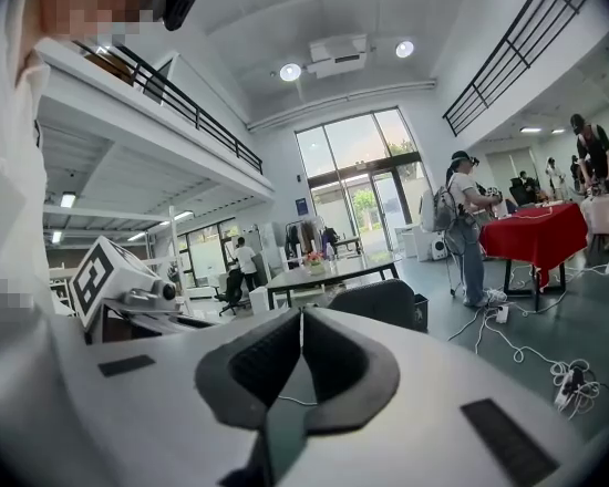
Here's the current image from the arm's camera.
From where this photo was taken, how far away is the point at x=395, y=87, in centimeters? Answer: about 333 cm
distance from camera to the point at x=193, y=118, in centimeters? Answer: about 206 cm
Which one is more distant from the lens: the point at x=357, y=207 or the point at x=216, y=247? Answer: the point at x=216, y=247
